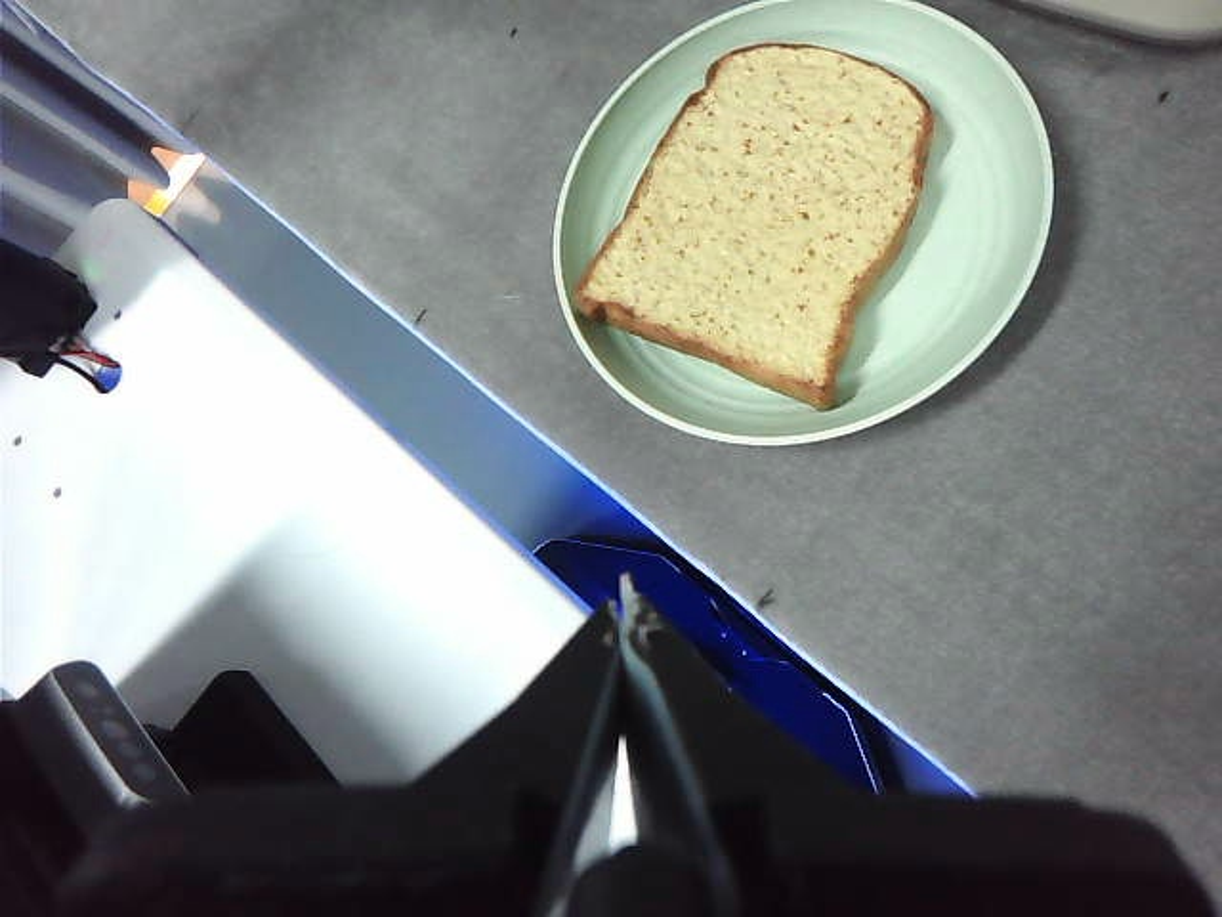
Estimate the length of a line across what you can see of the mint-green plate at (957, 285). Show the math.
True size: about 19.6 cm
Endpoints: (556, 222), (1049, 222)
Size in pixels = 1049 - 556 = 493 px
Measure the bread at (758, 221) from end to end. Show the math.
True size: about 14.4 cm
Endpoints: (701, 356), (832, 50)
Size in pixels = sqrt((832 - 701)^2 + (356 - 50)^2) = 333 px
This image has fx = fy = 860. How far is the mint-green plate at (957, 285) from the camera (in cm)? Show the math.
Depth = focal length * true size / size in pixels = 860 * 19.6 / 493 = 34.2 cm
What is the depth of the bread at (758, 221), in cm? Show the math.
Depth = focal length * true size / size in pixels = 860 * 14.4 / 333 = 37.2 cm
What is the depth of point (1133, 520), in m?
0.301
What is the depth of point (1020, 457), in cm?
31.8
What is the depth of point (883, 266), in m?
0.341
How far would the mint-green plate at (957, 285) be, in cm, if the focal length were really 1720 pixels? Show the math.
Depth = focal length * true size / size in pixels = 1720 * 19.6 / 493 = 68.4 cm
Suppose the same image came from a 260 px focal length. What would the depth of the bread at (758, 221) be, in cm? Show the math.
Depth = focal length * true size / size in pixels = 260 * 14.4 / 333 = 11.2 cm
